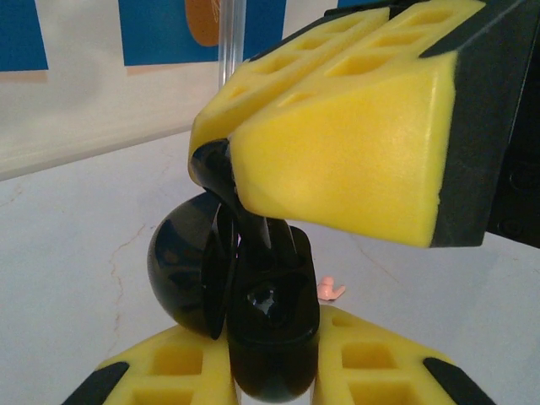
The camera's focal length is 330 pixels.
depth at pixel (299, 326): 68 millimeters
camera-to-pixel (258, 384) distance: 68 millimeters
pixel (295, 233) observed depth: 97 millimeters
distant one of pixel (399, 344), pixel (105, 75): pixel (105, 75)
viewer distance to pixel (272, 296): 76 millimeters
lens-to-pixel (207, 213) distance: 78 millimeters
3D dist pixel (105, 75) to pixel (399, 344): 615 millimeters
